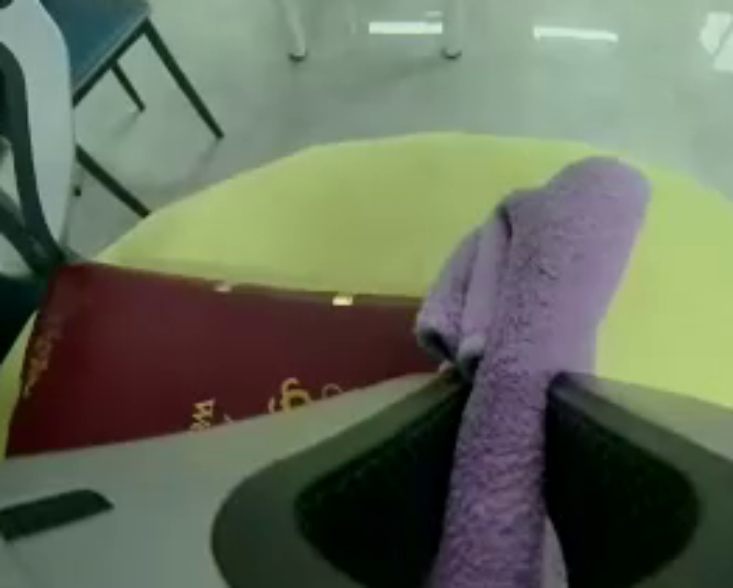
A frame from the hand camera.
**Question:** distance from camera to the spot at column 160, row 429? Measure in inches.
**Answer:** 6.4 in

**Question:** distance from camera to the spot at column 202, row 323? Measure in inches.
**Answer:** 6.8 in

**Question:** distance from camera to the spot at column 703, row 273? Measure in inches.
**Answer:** 7.2 in

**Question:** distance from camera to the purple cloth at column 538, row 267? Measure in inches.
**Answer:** 3.9 in

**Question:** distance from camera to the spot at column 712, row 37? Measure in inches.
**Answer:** 41.9 in

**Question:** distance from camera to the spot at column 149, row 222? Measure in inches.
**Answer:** 9.6 in

